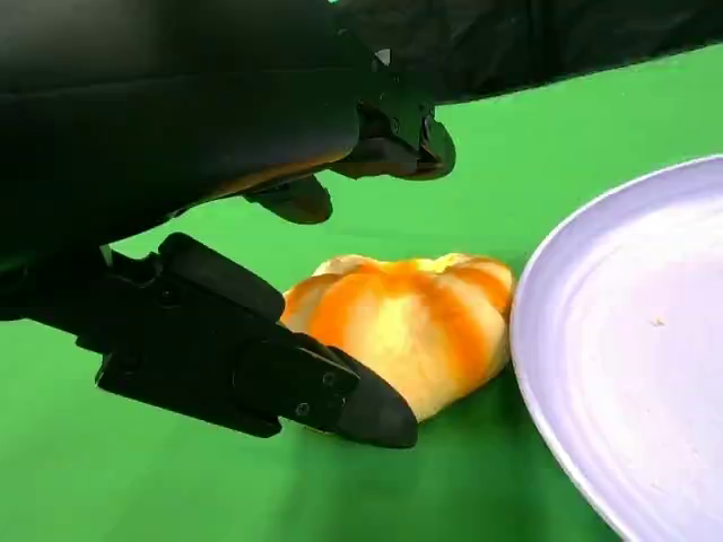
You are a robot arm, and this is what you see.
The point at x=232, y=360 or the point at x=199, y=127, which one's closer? The point at x=199, y=127
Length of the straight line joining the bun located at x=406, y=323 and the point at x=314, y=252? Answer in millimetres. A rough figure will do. Approx. 159 mm
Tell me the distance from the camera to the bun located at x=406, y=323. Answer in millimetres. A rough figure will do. Approx. 150 mm
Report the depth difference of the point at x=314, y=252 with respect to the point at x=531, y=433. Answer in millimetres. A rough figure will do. Approx. 150 mm
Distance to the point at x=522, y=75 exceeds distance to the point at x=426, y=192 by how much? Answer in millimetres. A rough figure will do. Approx. 330 mm
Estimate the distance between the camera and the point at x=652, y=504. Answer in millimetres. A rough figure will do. Approx. 117 mm
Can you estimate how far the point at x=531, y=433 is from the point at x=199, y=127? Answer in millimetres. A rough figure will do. Approx. 139 mm
